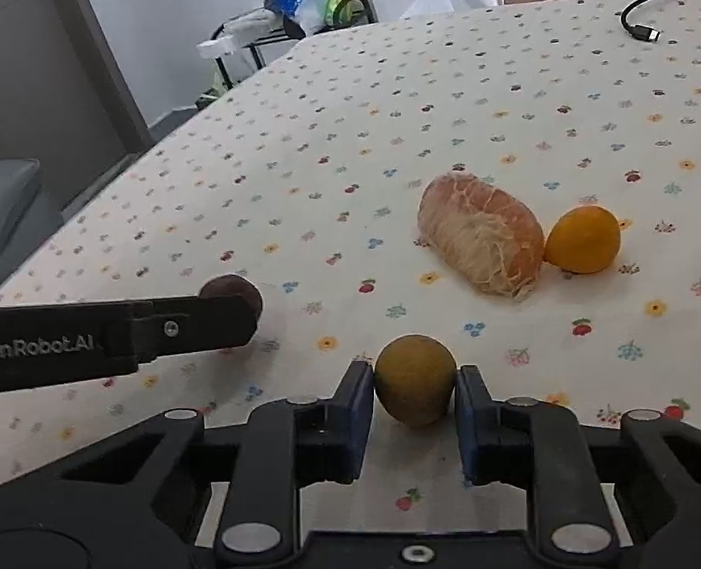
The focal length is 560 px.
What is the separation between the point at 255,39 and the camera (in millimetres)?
1937

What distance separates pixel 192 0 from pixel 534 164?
93.14 inches

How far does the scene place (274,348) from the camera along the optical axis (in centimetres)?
22.0

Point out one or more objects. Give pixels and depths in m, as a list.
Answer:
- dull yellow-green round fruit (414, 378): 0.138 m

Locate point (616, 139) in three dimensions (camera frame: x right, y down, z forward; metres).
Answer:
(0.130, -0.071, 0.249)

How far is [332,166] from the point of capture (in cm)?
31.9

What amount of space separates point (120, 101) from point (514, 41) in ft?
8.578

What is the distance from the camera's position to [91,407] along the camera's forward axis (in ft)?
0.753

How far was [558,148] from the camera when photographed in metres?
0.261

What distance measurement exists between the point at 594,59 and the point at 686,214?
0.176 meters

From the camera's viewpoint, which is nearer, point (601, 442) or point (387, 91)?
point (601, 442)

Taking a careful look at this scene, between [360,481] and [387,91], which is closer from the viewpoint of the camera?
[360,481]

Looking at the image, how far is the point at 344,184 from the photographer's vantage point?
300 millimetres

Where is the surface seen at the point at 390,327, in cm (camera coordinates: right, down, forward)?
(1.5, 1.6, 20.9)

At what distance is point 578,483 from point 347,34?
54.6cm

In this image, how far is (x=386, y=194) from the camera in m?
0.277

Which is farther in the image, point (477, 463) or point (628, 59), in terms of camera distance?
point (628, 59)

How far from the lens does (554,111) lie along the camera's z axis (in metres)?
0.287
